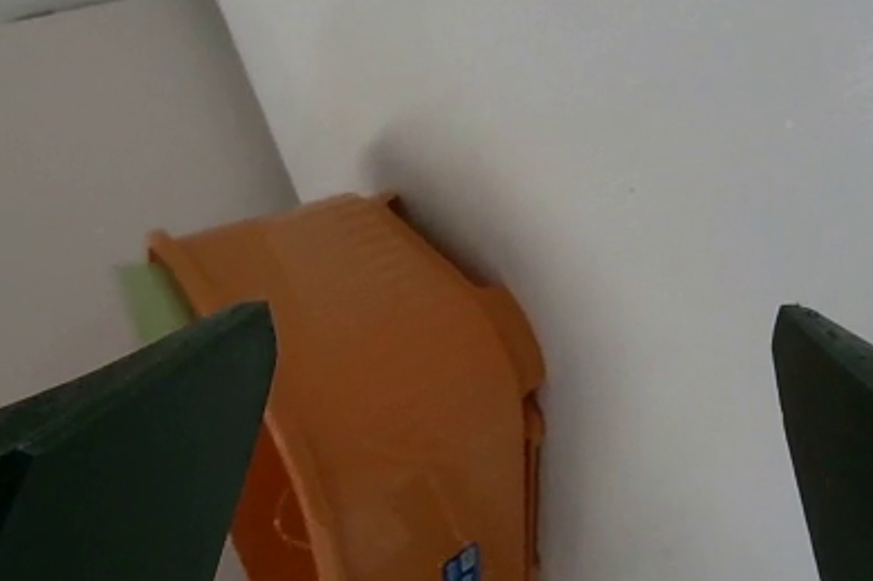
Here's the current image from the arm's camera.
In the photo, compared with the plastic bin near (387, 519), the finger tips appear higher.
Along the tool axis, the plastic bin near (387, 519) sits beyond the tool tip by 101 mm.
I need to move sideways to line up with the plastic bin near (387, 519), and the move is 88 mm to the left.
